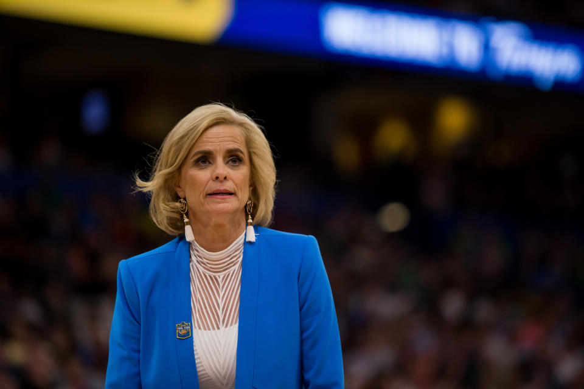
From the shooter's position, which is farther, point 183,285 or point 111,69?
point 111,69

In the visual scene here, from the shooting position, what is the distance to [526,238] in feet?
61.1

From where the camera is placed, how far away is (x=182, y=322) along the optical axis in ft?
10.9

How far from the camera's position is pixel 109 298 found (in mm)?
12016

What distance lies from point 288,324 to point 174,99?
18.3 metres

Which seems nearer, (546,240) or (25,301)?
(25,301)

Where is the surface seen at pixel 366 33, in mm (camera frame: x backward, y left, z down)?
(-13617, -710, -1538)

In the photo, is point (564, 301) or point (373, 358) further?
point (564, 301)

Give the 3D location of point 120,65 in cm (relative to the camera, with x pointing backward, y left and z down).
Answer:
(-2011, 241, -182)

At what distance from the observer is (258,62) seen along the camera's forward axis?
19500 mm

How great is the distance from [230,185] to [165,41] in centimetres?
858

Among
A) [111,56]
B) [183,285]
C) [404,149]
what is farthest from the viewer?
[404,149]

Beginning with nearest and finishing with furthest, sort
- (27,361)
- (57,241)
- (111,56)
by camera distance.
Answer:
(27,361)
(57,241)
(111,56)

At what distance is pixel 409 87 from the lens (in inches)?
773

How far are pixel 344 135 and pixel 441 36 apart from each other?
33.2ft

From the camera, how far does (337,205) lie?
18141 millimetres

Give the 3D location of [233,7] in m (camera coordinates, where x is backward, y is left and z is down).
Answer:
(-12.13, 0.50, -1.59)

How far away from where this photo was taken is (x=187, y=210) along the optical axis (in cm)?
353

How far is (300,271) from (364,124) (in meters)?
21.6

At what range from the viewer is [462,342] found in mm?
13914

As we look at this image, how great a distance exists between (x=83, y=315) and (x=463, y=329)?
14.0 feet

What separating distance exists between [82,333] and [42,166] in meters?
2.86

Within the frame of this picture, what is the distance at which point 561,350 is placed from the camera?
1450 centimetres
